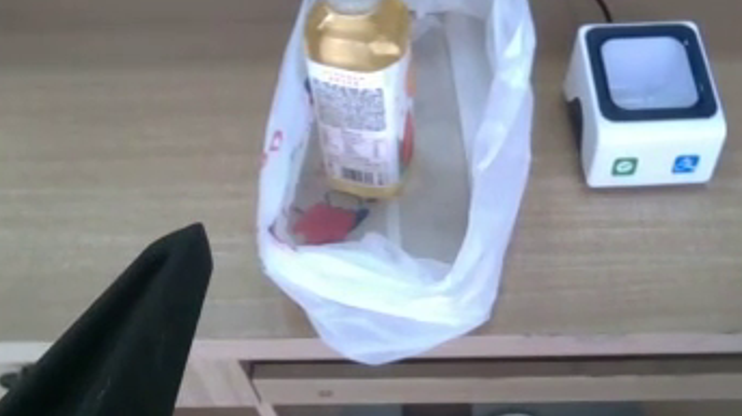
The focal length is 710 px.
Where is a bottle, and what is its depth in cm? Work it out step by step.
Location: (356, 20)
Opposite edges: (310, 71), (409, 67)
Apparent size = sqrt((409 - 310)^2 + (71 - 67)^2) = 99 px
True size: about 5.8 cm
Depth = focal length * true size / apparent size = 710 * 5.8 / 99 = 41.6 cm
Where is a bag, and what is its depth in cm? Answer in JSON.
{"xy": [395, 285], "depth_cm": 37.1}
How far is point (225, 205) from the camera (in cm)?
50.6
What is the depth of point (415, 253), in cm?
47.5
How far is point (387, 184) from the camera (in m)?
0.487
